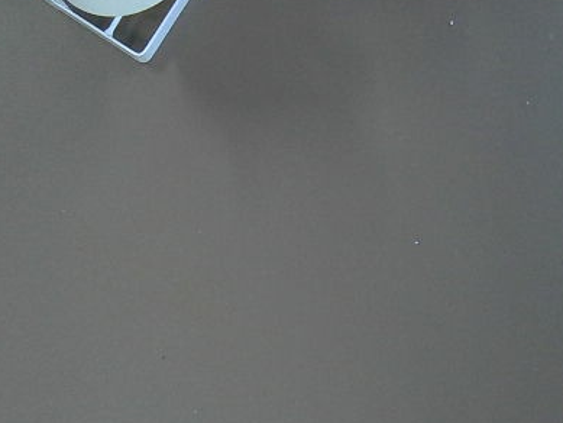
The distance between the camera and the spot at pixel (272,344) comes out to 40.7 centimetres.
The spot at pixel (188,232) has a depth from the camera of 41.4 centimetres.
The distance from the camera to the spot at pixel (213,144) is 41.8 centimetres.
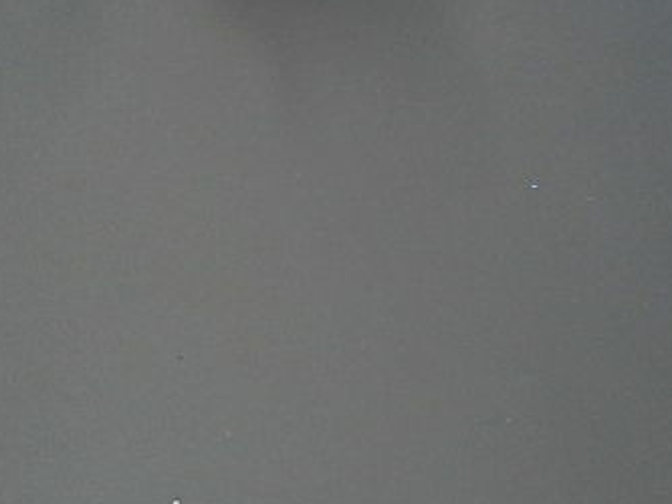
The distance between the camera and the spot at pixel (126,140) comes out to 41.0 centimetres.
The spot at pixel (636,162) has a depth from the camera of 40.4 centimetres.
The distance from the camera to the spot at pixel (392,164) is 40.7 centimetres.
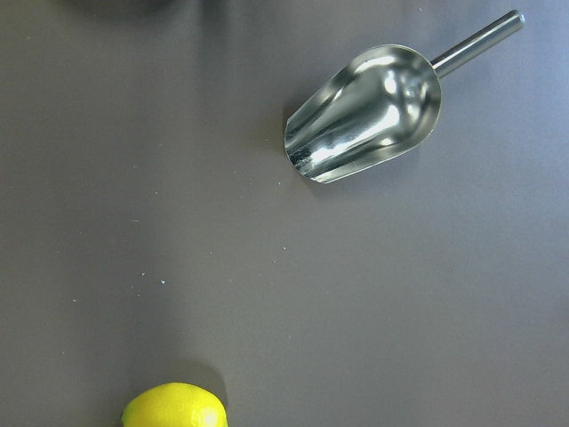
The distance between the camera and the spot at pixel (124,84) comes out to 37.2 centimetres.
The spot at pixel (283,335) has a depth from the camera of 39.6 centimetres.
The distance from the camera to the spot at pixel (516,297) is 42.4 centimetres.
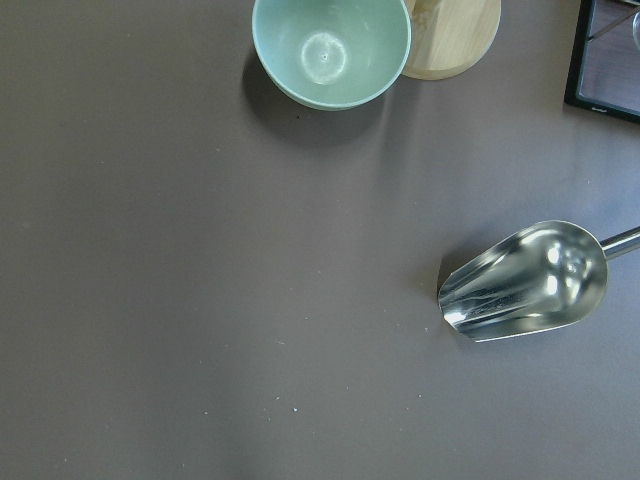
The distance between the camera and the spot at pixel (119,251) comes out to 40.7 centimetres.
The spot at pixel (524,98) has a depth from the camera of 46.1 centimetres.
The distance from the camera to the spot at pixel (466,403) is 43.8 centimetres.
